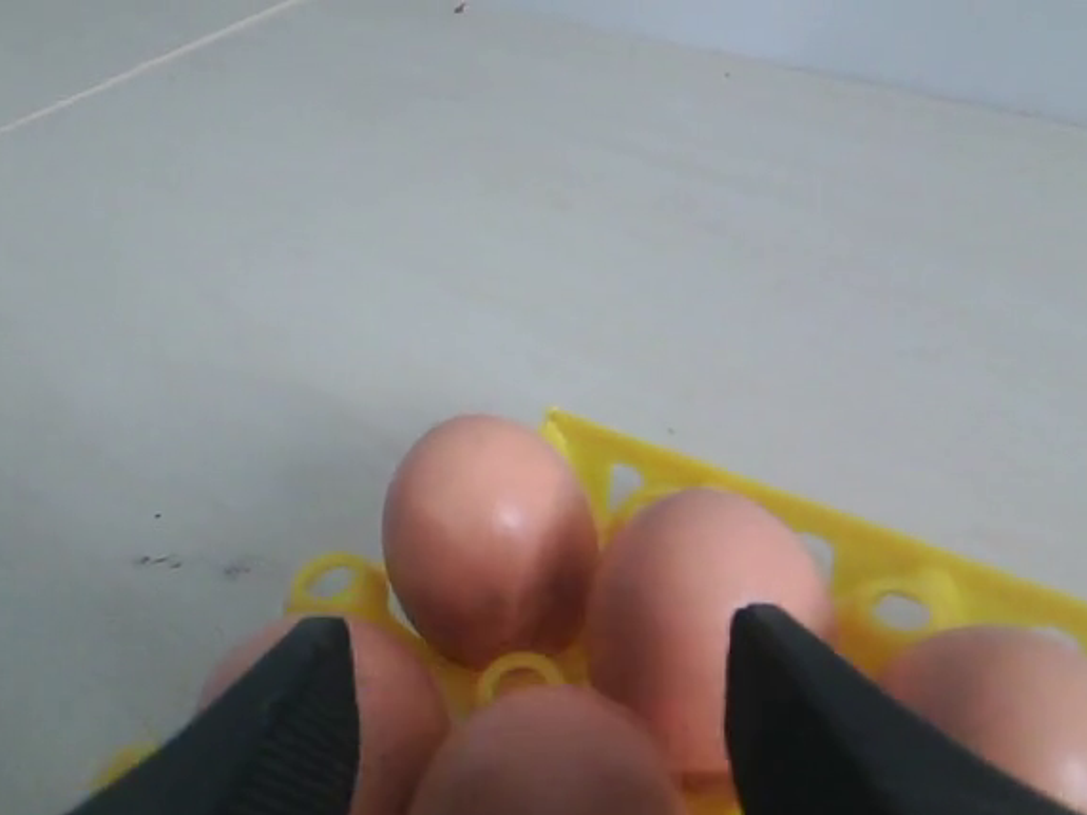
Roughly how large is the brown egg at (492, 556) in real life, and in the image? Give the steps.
Actual span: about 4.5 cm
Edge pixels: (462, 416), (513, 650)
Apparent span = sqrt((513 - 462)^2 + (650 - 416)^2) = 239 px
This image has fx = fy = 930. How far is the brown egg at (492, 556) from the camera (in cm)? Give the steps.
Distance = focal length * actual span / apparent span = 930 * 4.5 / 239 = 17.5 cm
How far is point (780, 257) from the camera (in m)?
0.332
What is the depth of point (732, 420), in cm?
27.5
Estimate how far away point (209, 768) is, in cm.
8.2
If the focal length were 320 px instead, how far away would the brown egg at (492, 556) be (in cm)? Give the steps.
Distance = focal length * actual span / apparent span = 320 * 4.5 / 239 = 6.0 cm
